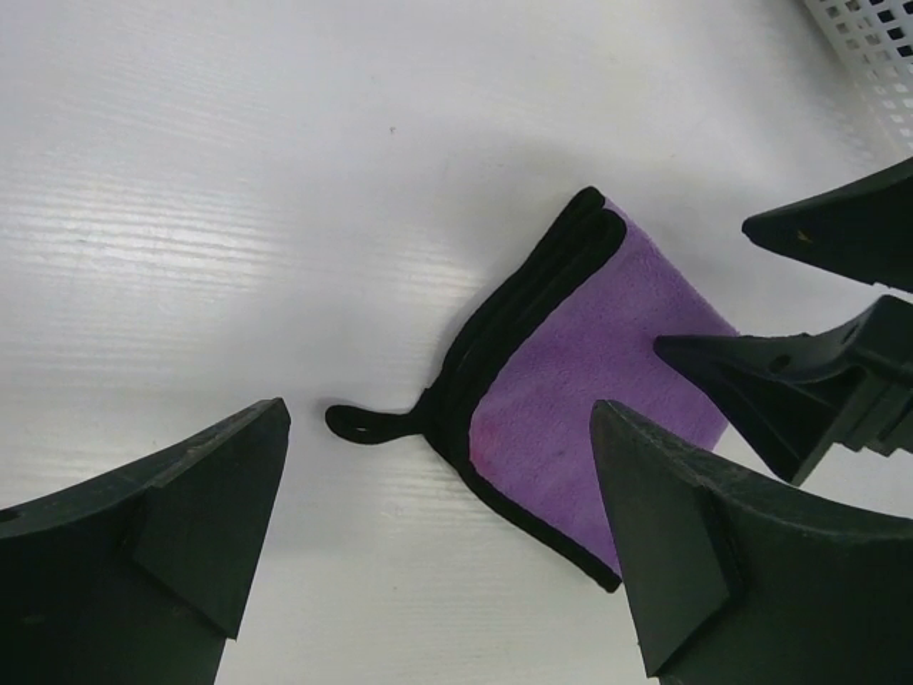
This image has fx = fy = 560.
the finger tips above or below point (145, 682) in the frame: above
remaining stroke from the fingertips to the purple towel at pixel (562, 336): 9 centimetres
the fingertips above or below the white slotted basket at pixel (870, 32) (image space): below
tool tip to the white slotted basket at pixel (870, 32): 31 centimetres
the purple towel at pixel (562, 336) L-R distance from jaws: 5 centimetres right
